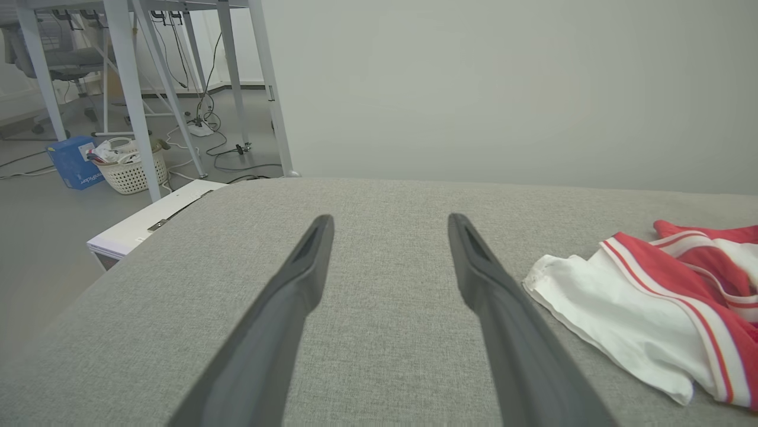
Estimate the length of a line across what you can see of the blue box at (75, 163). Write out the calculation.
Physical span ≈ 21.4 cm
Edge pixels: (68, 138), (83, 188)
Apparent span = sqrt((83 - 68)^2 + (188 - 138)^2) = 52 px
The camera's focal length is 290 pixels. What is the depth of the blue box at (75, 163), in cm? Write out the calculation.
Depth = focal length * physical span / apparent span = 290 * 21.4 / 52 = 119.3 cm
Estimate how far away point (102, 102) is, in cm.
193.9
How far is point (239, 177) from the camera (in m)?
1.311
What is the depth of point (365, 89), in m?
0.609
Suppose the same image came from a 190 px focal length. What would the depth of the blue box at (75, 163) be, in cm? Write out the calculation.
Depth = focal length * physical span / apparent span = 190 * 21.4 / 52 = 78.2 cm
